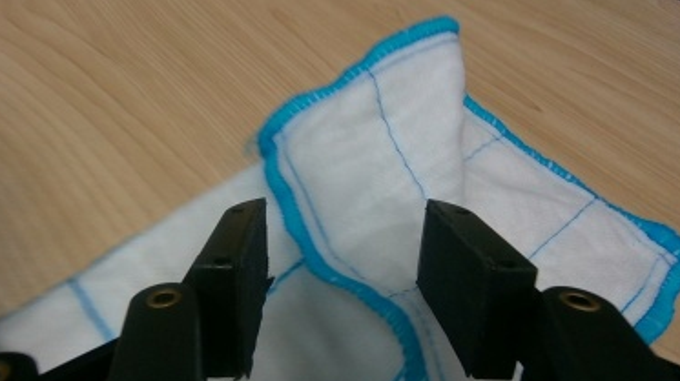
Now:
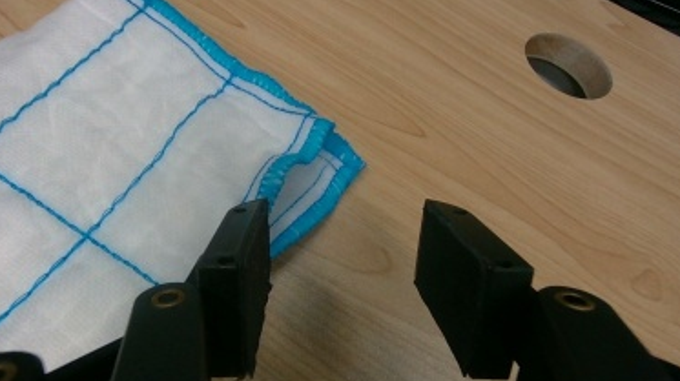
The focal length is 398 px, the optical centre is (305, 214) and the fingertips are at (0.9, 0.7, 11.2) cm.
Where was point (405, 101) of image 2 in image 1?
out of view
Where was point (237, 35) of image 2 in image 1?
[536, 117]
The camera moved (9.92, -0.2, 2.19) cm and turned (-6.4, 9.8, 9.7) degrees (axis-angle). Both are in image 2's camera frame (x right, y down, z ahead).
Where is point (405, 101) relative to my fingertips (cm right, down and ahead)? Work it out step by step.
In image 1: out of view, so can't triangulate
Depth by eye ~ 18.1 cm
Right of the camera = (x - centre x) * depth / focal length = (405 - 305) * 18.1 / 398 = 4.5 cm
Down from the camera = (y - centre y) * depth / focal length = (101 - 214) * 18.1 / 398 = -5.1 cm
Offset = (right, down, depth) - fingertips = (4.5, -5.1, 18.1) - (0.9, 0.7, 11.2) = (3.6, -5.8, 6.9) cm
Would closing now pinch that exact spot? no
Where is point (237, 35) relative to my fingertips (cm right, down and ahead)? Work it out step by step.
In image 1: (536, 117)
Lens distortion: small
Without the rotation = (536, 117) rotated by (6.4, -9.8, -9.7) degrees = (438, 47)
Shift in x = 438 - 237 = 201 px
Pixels from centre = 438 - 305 = 133 px
Depth = (focal length * move right - pixels from centre * move ahead) / shift = (398 * 9.92 - 133 * 2.19) / 201 = (3948.16 - 291.27) / 201 = 3656.89 / 201 = 18.2 cm
Right of the camera = (x - centre x) * depth / focal length = (237 - 305) * 18.2 / 398 = -3.1 cm
Down from the camera = (y - centre y) * depth / focal length = (35 - 214) * 18.2 / 398 = -8.2 cm
Offset = (right, down, depth) - fingertips = (-3.1, -8.2, 18.2) - (0.9, 0.7, 11.2) = (-4.0, -8.9, 7.0) cm
Would closing now pinch that exact spot? no
